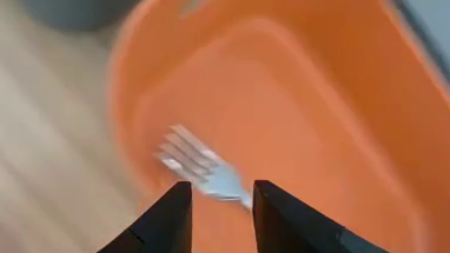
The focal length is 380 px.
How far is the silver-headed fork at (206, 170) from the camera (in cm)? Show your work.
Physical size ≈ 2.6 cm
Endpoints: (194, 186), (219, 155)
Size in pixels = √((219 − 194)² + (186 − 155)²) = 40 px
Distance from the camera = focal length × physical size ÷ size in pixels = 380 × 2.6 ÷ 40 = 24.7 cm
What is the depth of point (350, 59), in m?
0.260
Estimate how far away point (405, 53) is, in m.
0.230
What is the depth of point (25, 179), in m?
0.227
